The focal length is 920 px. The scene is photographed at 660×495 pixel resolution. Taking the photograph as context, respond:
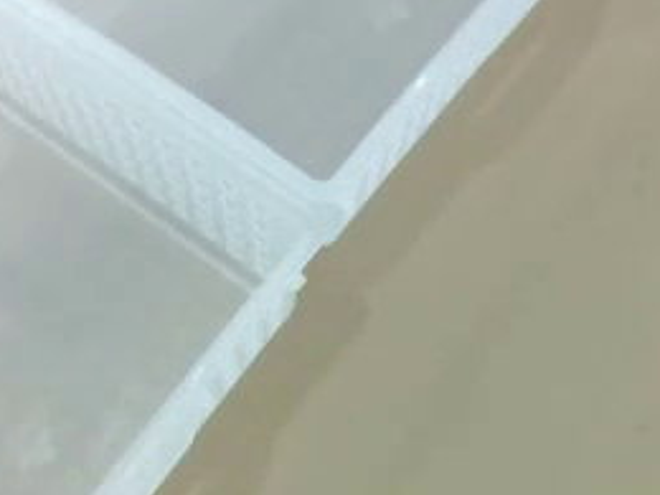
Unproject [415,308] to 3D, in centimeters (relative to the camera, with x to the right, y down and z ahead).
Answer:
(3.0, 2.1, 32.2)

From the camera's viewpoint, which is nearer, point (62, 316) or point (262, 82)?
point (62, 316)

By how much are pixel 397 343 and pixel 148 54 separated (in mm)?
151

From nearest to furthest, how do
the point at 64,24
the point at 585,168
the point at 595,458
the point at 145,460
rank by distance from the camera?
the point at 145,460, the point at 64,24, the point at 595,458, the point at 585,168

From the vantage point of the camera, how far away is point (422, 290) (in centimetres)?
32.4

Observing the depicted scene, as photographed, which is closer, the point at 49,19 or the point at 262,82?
the point at 49,19

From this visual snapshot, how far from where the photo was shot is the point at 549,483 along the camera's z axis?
0.984 ft

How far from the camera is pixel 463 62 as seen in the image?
0.908 ft

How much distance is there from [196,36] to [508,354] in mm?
172

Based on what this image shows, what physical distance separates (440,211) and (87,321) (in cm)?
13.2

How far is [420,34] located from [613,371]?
14.9 cm

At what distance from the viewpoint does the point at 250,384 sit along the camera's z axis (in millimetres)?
314

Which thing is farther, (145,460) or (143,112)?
(143,112)

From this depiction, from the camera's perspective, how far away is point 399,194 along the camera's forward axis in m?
0.336

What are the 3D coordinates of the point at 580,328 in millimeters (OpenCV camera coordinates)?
(88, 28, 318)

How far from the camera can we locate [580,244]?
1.078 ft

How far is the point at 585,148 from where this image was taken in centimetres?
34.2

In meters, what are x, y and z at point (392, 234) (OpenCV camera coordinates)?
(0.022, -0.005, 0.331)

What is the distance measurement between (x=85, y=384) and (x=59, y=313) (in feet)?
0.093

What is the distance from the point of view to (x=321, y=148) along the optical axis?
0.340 meters

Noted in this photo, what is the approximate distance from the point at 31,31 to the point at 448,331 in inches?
6.83

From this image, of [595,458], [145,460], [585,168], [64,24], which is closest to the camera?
[145,460]

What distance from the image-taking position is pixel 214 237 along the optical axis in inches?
12.59
